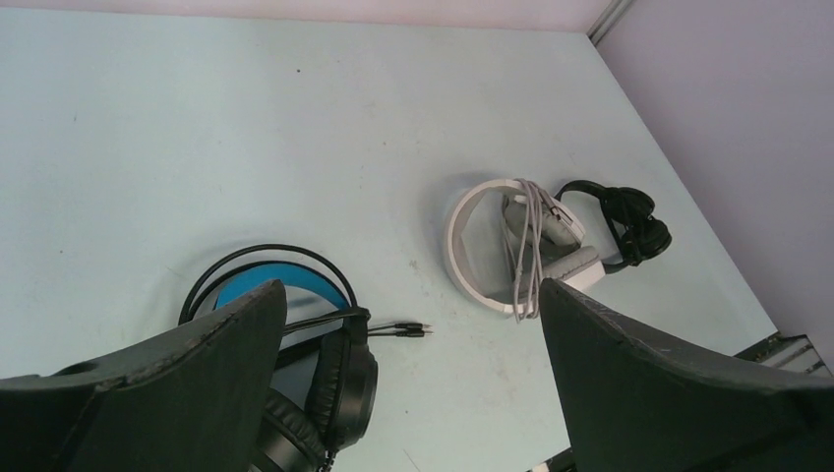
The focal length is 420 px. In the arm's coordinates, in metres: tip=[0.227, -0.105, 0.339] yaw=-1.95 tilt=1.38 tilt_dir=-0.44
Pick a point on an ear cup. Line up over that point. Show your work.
Ear cup: at (323, 392)
Where the gripper would land: (324, 387)
Error right in the picture ~ 0.000 m
Error up in the picture ~ -0.004 m
Picture right, in the arm's axes = (cos(yaw), sin(yaw)) = (cos(-1.95), sin(-1.95)) = (-0.370, -0.929)
Picture up, in the arm's axes = (-sin(yaw), cos(yaw)) = (0.929, -0.370)
Move = error right * picture right + error up * picture up = 0.000 * (-0.370, -0.929) + (-0.004) * (0.929, -0.370) = (-0.004, 0.001) m
New position = tip + move = (0.227, -0.105) + (-0.004, 0.001) = (0.223, -0.104) m
Length of the move = sqrt((-0.004)**2 + 0.001**2) = 0.004 m
Lined up before the move (within 0.02 m)? 0.004 < 0.02, so yes
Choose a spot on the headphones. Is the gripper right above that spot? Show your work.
Headphones: at (574, 267)
Where the gripper would land: (324, 387)
Error right in the picture ~ 0.275 m
Error up in the picture ~ 0.146 m
Picture right, in the arm's axes = (cos(yaw), sin(yaw)) = (cos(-1.95), sin(-1.95)) = (-0.370, -0.929)
Picture up, in the arm's axes = (-sin(yaw), cos(yaw)) = (0.929, -0.370)
Move = error right * picture right + error up * picture up = 0.275 * (-0.370, -0.929) + 0.146 * (0.929, -0.370) = (0.034, -0.309) m
New position = tip + move = (0.227, -0.105) + (0.034, -0.309) = (0.261, -0.414) m
Length of the move = sqrt(0.034**2 + (-0.309)**2) = 0.311 m
Lined up (within 0.02 m)? 0.311 >= 0.02, so no
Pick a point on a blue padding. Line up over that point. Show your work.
Blue padding: at (296, 277)
Where the gripper would land: (324, 387)
Error right in the picture ~ -0.033 m
Error up in the picture ~ 0.114 m
Picture right, in the arm's axes = (cos(yaw), sin(yaw)) = (cos(-1.95), sin(-1.95)) = (-0.370, -0.929)
Picture up, in the arm's axes = (-sin(yaw), cos(yaw)) = (0.929, -0.370)
Move = error right * picture right + error up * picture up = -0.033 * (-0.370, -0.929) + 0.114 * (0.929, -0.370) = (0.118, -0.012) m
New position = tip + move = (0.227, -0.105) + (0.118, -0.012) = (0.345, -0.117) m
Length of the move = sqrt(0.118**2 + (-0.012)**2) = 0.119 m
Lined up before the move (within 0.02 m)? 0.119 >= 0.02, so no
